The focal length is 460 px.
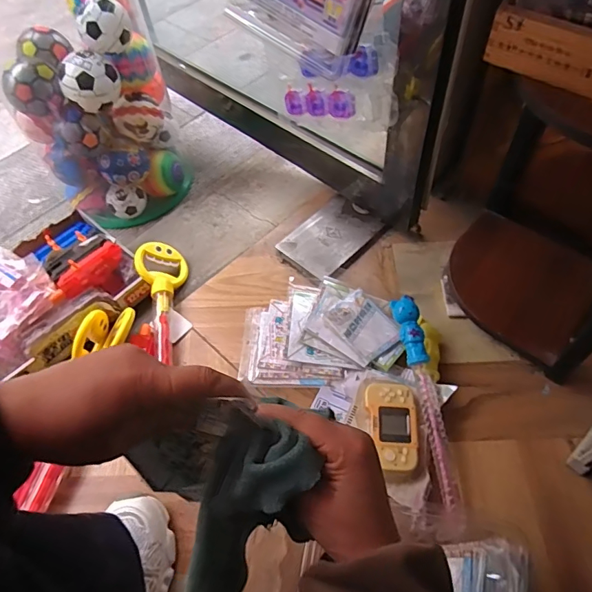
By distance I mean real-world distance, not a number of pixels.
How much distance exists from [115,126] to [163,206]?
222 millimetres

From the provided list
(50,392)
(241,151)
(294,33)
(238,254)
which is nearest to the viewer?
(50,392)

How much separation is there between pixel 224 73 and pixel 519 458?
51.73 inches

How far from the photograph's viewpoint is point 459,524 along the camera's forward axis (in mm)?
603

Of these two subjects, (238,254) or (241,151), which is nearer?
(238,254)

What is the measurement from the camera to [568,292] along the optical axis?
2.590 feet

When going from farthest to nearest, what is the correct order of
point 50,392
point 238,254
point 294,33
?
point 238,254
point 294,33
point 50,392

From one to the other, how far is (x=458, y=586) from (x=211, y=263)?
0.673 metres

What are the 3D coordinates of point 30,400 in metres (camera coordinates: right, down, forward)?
(-0.148, 0.058, 0.256)

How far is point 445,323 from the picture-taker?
796 mm

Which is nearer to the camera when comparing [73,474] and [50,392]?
[50,392]

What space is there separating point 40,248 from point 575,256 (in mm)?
1006

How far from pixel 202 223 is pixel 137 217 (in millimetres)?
194

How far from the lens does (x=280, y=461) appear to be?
282 mm

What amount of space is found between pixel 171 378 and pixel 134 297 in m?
0.630

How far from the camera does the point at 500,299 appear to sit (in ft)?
2.652

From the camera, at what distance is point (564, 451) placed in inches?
26.16

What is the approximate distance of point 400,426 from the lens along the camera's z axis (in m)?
0.654

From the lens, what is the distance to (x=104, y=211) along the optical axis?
1103mm

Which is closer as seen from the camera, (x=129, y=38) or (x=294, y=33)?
(x=294, y=33)

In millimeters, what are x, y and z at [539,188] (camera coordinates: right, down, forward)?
(439, -193, 828)

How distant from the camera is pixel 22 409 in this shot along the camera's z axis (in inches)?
9.97

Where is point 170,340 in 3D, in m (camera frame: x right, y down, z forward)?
(-0.222, 0.079, 0.811)
